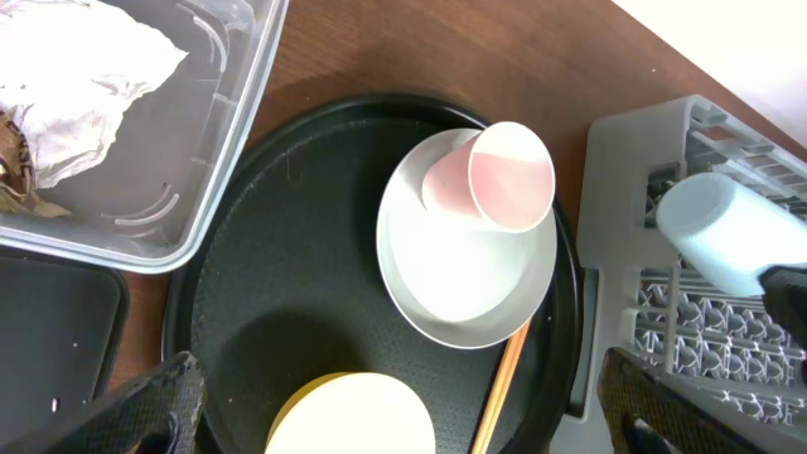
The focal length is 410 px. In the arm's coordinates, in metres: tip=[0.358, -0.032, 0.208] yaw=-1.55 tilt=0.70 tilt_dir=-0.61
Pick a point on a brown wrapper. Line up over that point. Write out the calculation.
Brown wrapper: pixel (20, 201)
Spot straight below the gripper: (266, 299)
Error right in the image ≈ -0.129 m
Error up in the image ≈ 0.056 m
Image right, in the arm's axes = (cos(yaw), sin(yaw)) = (cos(-1.55), sin(-1.55)) = (0.021, -1.000)
Image up, in the arm's axes = (-sin(yaw), cos(yaw)) = (1.000, 0.021)
Move = error right × image right + error up × image up = -0.129 × (0.021, -1.000) + 0.056 × (1.000, 0.021) = (0.053, 0.130) m
Target = tip + move = (0.358, -0.032) + (0.053, 0.130) = (0.411, 0.098) m
Distance to move = √(0.053² + 0.130²) = 0.140 m
Lined up before the move (within 0.02 m)? 0.140 ≥ 0.02, so no
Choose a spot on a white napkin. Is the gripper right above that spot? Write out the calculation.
White napkin: pixel (85, 58)
Spot straight below the gripper: (266, 299)
Error right in the image ≈ -0.107 m
Error up in the image ≈ 0.136 m
Image right, in the arm's axes = (cos(yaw), sin(yaw)) = (cos(-1.55), sin(-1.55)) = (0.021, -1.000)
Image up, in the arm's axes = (-sin(yaw), cos(yaw)) = (1.000, 0.021)
Move = error right × image right + error up × image up = -0.107 × (0.021, -1.000) + 0.136 × (1.000, 0.021) = (0.134, 0.110) m
Target = tip + move = (0.358, -0.032) + (0.134, 0.110) = (0.492, 0.078) m
Distance to move = √(0.134² + 0.110²) = 0.173 m
Lined up (within 0.02 m)? 0.173 ≥ 0.02, so no
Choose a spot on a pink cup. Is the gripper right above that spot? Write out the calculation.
Pink cup: pixel (488, 184)
Spot straight below the gripper: (266, 299)
Error right in the image ≈ 0.135 m
Error up in the image ≈ 0.082 m
Image right, in the arm's axes = (cos(yaw), sin(yaw)) = (cos(-1.55), sin(-1.55)) = (0.021, -1.000)
Image up, in the arm's axes = (-sin(yaw), cos(yaw)) = (1.000, 0.021)
Move = error right × image right + error up × image up = 0.135 × (0.021, -1.000) + 0.082 × (1.000, 0.021) = (0.085, -0.133) m
Target = tip + move = (0.358, -0.032) + (0.085, -0.133) = (0.443, -0.165) m
Distance to move = √(0.085² + (-0.133)²) = 0.158 m
Lined up (within 0.02 m)? 0.158 ≥ 0.02, so no
